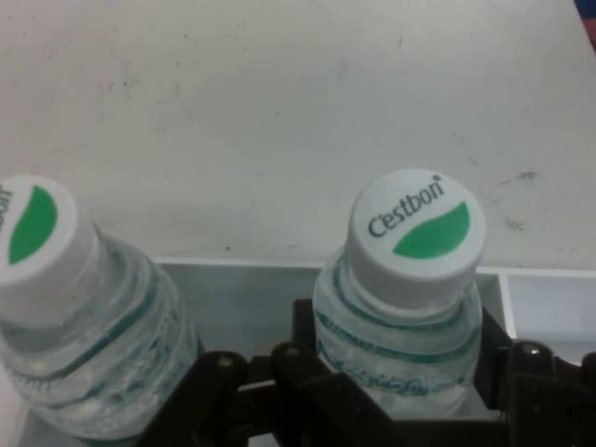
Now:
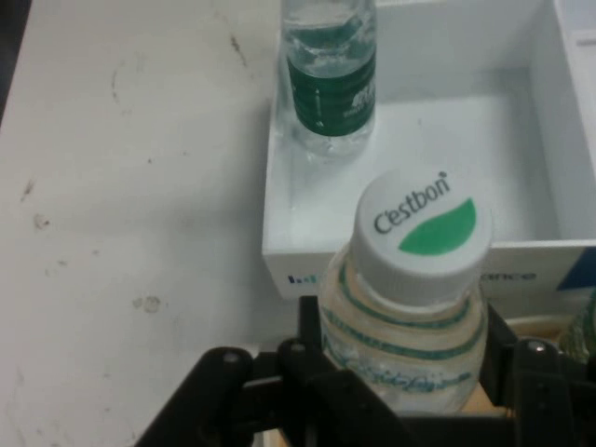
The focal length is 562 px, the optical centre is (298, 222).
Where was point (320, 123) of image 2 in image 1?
out of view
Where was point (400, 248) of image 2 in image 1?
moved
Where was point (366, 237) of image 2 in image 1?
moved
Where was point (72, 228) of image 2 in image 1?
out of view
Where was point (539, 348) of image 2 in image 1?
on the gripper
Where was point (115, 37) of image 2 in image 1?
out of view
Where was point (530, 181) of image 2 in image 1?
out of view
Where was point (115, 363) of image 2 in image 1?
out of view
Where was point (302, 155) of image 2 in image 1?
out of view
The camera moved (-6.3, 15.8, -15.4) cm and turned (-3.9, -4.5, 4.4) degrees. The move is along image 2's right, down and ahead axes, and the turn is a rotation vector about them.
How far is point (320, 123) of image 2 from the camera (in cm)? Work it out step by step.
In image 1: out of view, so can't triangulate
Depth: about 40.3 cm
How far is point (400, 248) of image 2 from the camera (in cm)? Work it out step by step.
In image 1: it moved, so can't triangulate
Depth: about 12.3 cm
